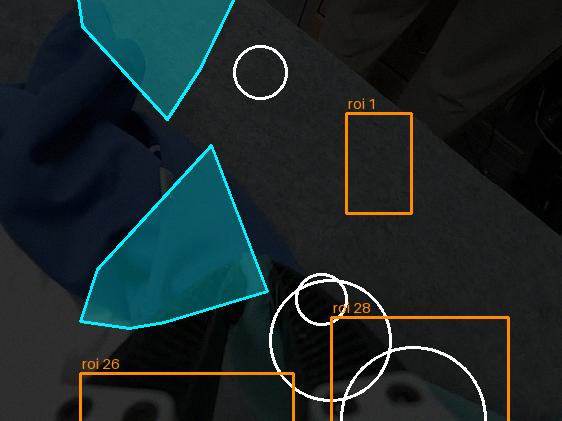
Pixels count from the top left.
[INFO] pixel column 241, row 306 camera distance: 124 millimeters
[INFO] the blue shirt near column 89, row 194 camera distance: 183 millimeters
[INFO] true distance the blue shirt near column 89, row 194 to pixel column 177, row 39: 162 millimeters
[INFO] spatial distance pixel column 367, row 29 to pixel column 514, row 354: 491 millimeters
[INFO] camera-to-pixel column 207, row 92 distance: 284 millimeters
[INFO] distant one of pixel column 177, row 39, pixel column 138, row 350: Pixel column 177, row 39
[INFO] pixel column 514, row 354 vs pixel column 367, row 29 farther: Pixel column 367, row 29
